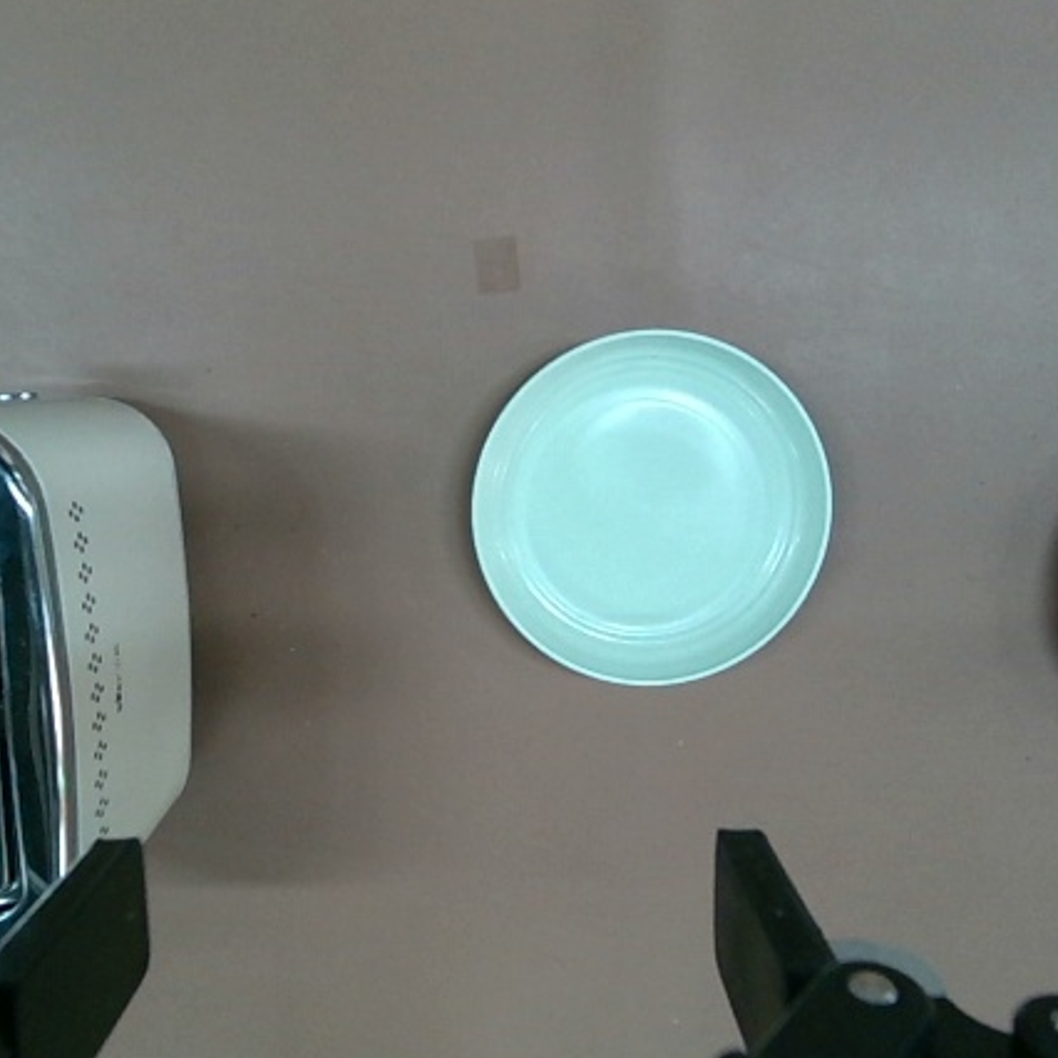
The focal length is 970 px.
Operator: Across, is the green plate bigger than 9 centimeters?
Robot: Yep
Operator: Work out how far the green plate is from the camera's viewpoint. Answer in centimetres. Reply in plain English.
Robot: The camera is 54.5 centimeters from the green plate.
